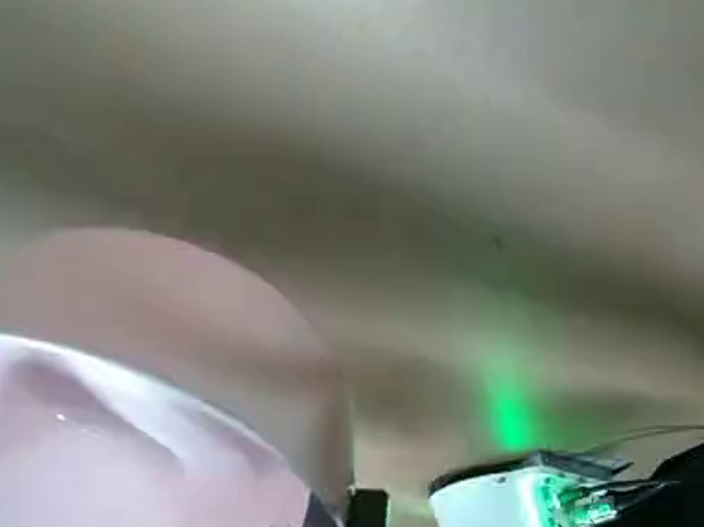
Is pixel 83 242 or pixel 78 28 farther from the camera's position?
pixel 78 28

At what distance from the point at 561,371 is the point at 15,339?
0.526m

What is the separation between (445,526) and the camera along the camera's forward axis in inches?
31.09

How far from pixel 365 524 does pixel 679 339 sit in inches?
19.72

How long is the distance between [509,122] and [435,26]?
2.80 inches

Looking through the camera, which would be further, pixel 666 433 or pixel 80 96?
pixel 666 433

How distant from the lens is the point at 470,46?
0.306 m

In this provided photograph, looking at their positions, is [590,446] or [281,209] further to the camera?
[590,446]

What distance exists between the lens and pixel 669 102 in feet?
1.123

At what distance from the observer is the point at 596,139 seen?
360 mm

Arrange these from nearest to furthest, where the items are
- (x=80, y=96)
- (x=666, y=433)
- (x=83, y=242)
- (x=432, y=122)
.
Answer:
(x=83, y=242)
(x=80, y=96)
(x=432, y=122)
(x=666, y=433)

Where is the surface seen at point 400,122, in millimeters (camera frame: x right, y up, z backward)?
(24, 67, -340)

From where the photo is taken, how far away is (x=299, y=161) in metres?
0.356

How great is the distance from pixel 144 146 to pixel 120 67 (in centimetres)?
4.6

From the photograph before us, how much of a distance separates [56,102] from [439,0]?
0.552ft

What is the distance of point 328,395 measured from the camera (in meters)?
0.152

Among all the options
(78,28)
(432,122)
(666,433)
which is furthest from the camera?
(666,433)

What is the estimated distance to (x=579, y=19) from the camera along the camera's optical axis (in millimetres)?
298

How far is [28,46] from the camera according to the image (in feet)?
0.951

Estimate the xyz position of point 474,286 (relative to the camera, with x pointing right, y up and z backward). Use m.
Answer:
(0.081, -0.015, -0.466)

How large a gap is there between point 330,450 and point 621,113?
269mm

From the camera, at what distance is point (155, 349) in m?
0.126

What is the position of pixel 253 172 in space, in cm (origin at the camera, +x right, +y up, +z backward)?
(-4.8, 4.5, -35.9)
